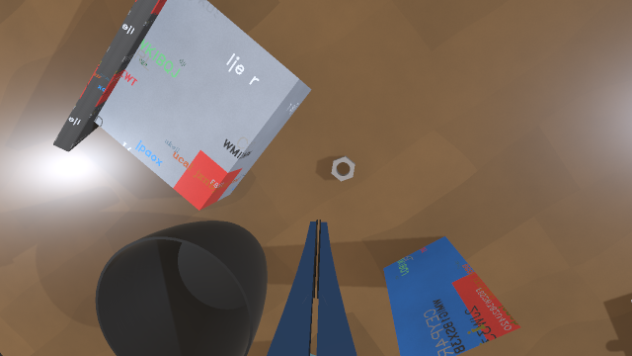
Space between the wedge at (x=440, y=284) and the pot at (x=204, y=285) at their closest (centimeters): 8.2
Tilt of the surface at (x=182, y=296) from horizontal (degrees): 73
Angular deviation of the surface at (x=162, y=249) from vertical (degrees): 14
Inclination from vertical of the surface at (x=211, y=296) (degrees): 90
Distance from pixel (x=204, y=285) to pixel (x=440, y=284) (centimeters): 18.7
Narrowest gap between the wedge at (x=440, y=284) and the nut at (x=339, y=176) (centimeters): 7.6
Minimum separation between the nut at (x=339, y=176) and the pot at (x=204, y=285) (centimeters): 7.9
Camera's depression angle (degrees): 78
